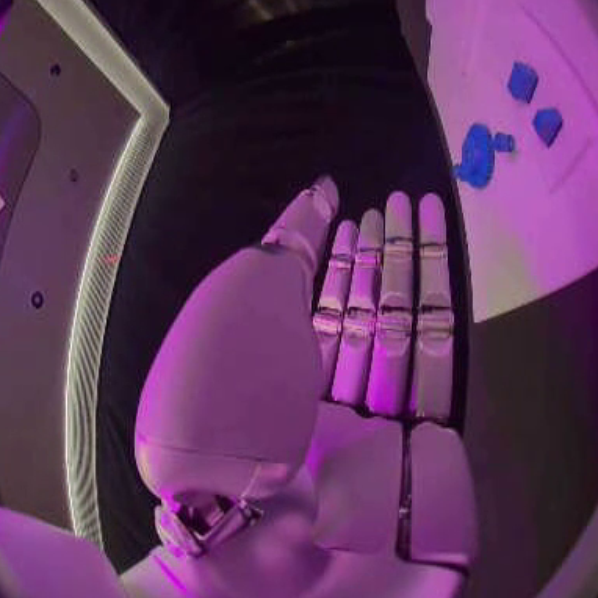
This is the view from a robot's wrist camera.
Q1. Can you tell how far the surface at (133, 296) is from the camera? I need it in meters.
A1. Roughly 0.974 meters.

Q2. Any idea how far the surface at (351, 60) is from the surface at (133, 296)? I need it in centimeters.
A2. Roughly 165.0 centimeters.

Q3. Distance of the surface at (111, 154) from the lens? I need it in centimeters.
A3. Roughly 105.4 centimeters.

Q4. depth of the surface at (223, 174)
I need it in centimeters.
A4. Roughly 93.5 centimeters.

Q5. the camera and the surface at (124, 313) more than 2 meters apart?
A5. No.

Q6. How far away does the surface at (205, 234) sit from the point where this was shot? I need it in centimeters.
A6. Roughly 87.7 centimeters.

